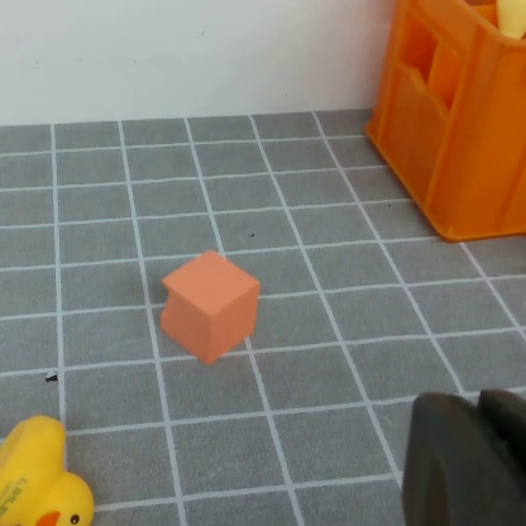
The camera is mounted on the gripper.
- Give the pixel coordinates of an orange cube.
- column 209, row 304
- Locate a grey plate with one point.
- I can't answer that: there isn't a grey plate in the photo.
